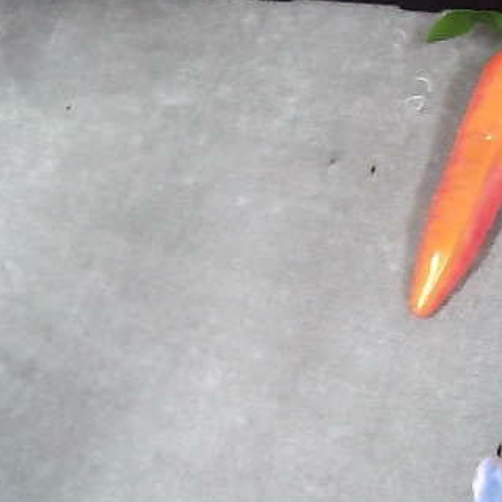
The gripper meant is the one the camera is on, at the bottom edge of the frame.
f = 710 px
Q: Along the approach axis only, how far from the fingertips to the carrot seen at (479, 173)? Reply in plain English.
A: Looks like 8.9 inches.
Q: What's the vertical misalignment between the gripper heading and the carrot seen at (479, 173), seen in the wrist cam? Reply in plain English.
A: A correction of 1.0 inches up.
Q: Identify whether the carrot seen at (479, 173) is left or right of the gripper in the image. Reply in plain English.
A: My answer: right.
